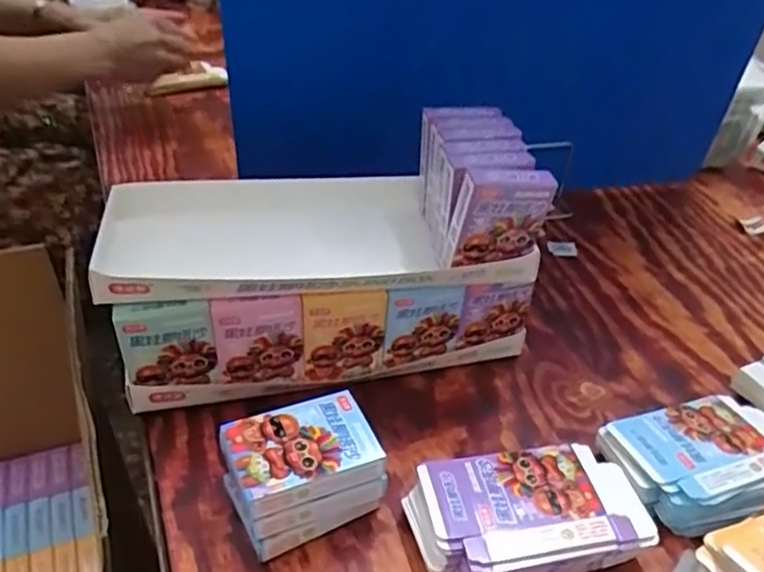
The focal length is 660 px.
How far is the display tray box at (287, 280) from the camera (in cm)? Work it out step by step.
Edges: (93, 302), (537, 247)
Physical span ≈ 39.2 cm
Span in pixels = √((537 - 93)² + (302 - 247)²) = 447 px
Distance from the camera = focal length × physical span / span in pixels = 660 × 39.2 / 447 = 57.9 cm
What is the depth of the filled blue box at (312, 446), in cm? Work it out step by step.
Edges: (229, 472), (369, 423)
Physical span ≈ 9.9 cm
Span in pixels = √((369 - 229)² + (472 - 423)²) = 148 px
Distance from the camera = focal length × physical span / span in pixels = 660 × 9.9 / 148 = 44.1 cm
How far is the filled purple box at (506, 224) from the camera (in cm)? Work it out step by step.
Edges: (443, 263), (550, 172)
Physical span ≈ 10.6 cm
Span in pixels = √((550 - 443)² + (263 - 172)²) = 140 px
Distance from the camera = focal length × physical span / span in pixels = 660 × 10.6 / 140 = 50.0 cm
